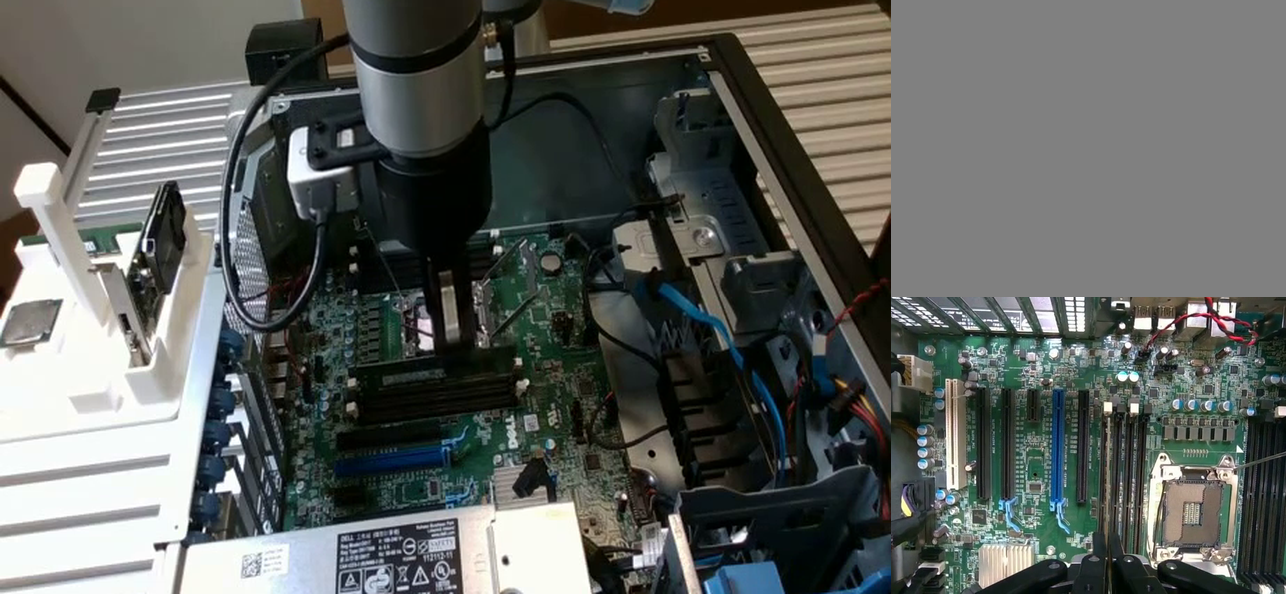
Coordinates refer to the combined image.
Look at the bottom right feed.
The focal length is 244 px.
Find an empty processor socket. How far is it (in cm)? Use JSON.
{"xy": [1193, 513], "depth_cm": 21.0}
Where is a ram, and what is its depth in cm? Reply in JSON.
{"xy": [1106, 483], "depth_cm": 20.6}
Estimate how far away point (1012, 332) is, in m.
0.192
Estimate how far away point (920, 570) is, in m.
0.199
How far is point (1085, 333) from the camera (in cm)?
19.0
